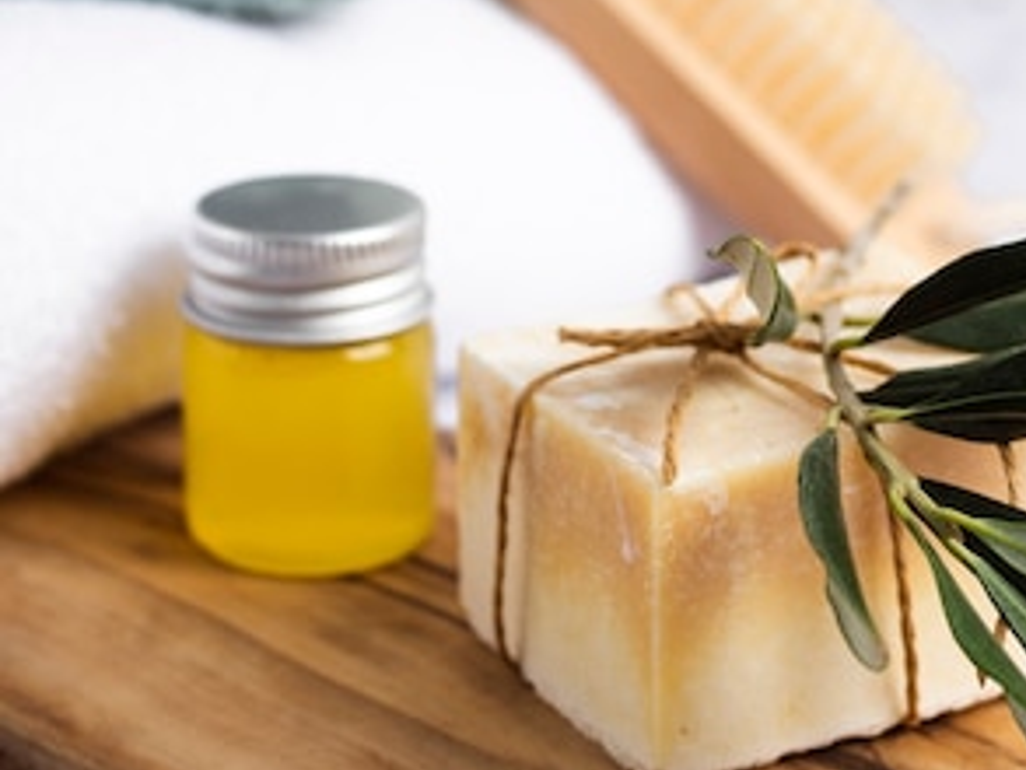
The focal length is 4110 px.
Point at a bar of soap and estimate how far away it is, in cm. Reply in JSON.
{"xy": [698, 547], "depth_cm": 53.8}
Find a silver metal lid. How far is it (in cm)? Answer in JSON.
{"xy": [306, 260], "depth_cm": 59.5}
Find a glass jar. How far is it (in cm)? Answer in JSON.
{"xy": [309, 376], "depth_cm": 59.8}
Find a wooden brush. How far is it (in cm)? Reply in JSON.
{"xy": [740, 43], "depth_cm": 73.9}
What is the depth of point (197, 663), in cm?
57.6
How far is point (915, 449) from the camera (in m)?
0.555
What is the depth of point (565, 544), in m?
0.558
